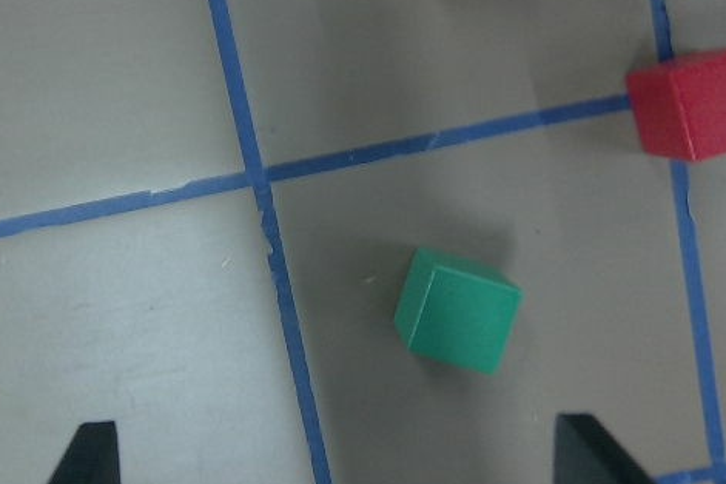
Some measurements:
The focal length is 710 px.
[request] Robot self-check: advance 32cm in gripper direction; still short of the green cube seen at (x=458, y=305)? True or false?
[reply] false
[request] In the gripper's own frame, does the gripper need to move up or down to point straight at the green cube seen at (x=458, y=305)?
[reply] down
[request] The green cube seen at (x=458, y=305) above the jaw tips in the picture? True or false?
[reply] true
